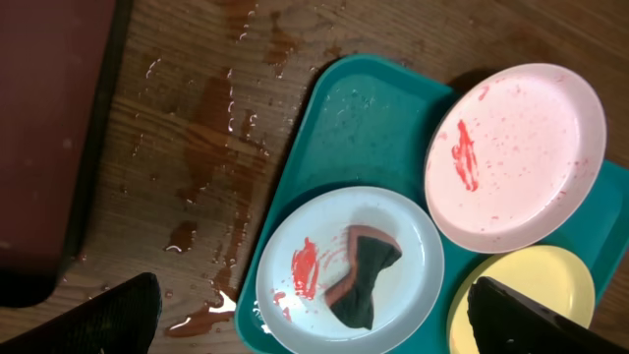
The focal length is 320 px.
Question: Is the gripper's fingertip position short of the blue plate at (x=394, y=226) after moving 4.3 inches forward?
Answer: Yes.

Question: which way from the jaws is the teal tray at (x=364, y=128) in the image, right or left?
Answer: Right.

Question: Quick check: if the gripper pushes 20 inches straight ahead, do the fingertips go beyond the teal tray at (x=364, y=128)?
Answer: Yes.

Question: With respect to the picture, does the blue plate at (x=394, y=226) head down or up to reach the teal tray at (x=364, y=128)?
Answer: Up.

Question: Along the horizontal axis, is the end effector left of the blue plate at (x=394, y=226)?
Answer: Yes.

